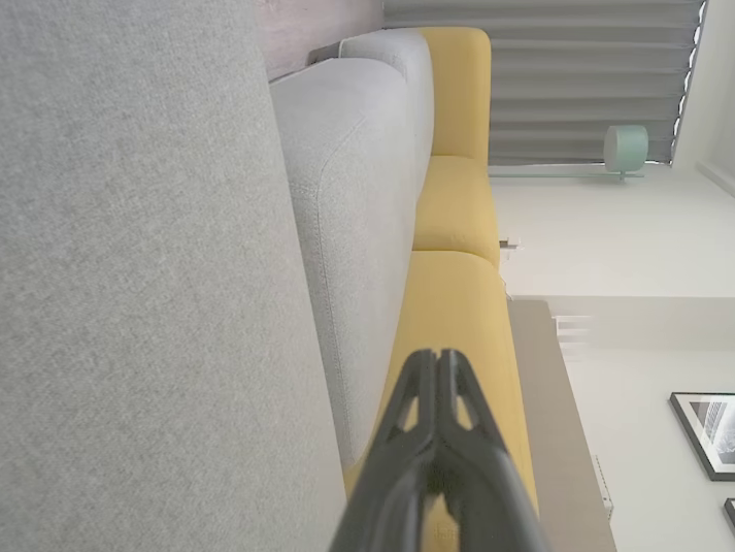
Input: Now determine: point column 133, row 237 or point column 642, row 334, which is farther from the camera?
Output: Point column 642, row 334
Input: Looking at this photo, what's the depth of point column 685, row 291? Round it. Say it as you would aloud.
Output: Two hundred six centimetres
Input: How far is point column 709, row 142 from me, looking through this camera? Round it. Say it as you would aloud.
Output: Three hundred forty-six centimetres
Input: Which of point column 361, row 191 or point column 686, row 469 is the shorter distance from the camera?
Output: Point column 361, row 191
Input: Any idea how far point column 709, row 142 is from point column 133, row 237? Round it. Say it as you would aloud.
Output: Four hundred twenty-seven centimetres
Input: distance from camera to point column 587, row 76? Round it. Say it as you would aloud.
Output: Three hundred forty-nine centimetres
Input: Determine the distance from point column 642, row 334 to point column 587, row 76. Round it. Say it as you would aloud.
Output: Two hundred seventeen centimetres
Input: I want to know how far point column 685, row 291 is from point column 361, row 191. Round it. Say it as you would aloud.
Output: One hundred ninety centimetres
